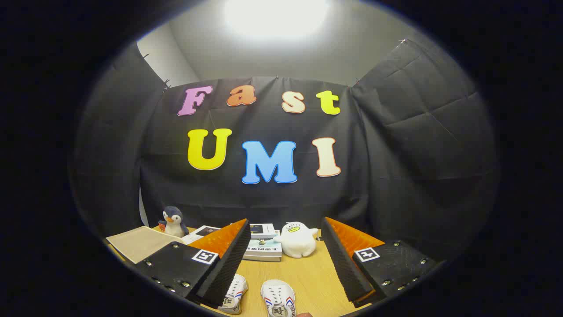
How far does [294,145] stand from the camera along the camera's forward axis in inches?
37.60

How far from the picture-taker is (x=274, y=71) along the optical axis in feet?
5.597

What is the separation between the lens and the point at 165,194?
2.514 ft

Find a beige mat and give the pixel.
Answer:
(140, 242)

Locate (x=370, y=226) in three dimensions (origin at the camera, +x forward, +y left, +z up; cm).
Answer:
(72.9, -54.4, -46.0)

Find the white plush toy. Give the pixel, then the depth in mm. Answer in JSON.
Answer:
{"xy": [298, 240], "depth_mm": 493}

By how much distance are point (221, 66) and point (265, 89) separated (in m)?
1.464

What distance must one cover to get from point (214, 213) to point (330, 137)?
998mm

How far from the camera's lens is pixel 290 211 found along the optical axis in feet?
2.917

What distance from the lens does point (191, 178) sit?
0.832 metres

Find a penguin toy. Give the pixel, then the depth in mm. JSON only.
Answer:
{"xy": [173, 221], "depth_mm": 458}

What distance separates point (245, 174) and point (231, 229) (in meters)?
0.800

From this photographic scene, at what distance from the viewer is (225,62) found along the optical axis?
1.528 m

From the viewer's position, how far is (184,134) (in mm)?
857

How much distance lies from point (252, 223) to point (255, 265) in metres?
0.457

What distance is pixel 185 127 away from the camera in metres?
0.865

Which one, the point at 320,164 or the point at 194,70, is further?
the point at 194,70

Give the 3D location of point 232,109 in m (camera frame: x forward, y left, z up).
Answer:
(0.946, 0.394, 0.462)

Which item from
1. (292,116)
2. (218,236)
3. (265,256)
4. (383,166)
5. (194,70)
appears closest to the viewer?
(218,236)

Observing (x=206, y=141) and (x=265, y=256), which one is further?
(x=206, y=141)
